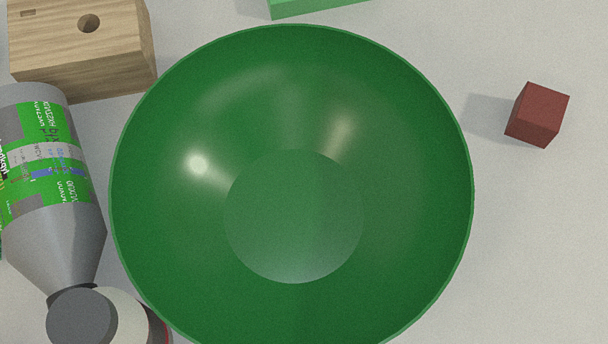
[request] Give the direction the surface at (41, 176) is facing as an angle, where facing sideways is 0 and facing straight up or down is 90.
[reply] 72 degrees.
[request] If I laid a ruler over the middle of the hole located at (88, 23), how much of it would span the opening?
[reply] 0.015 m.
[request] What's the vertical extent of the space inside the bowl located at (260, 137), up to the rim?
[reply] 0.067 m.
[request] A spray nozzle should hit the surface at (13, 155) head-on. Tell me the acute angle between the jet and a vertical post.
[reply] 5 degrees.
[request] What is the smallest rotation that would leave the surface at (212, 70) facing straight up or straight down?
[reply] 65 degrees.
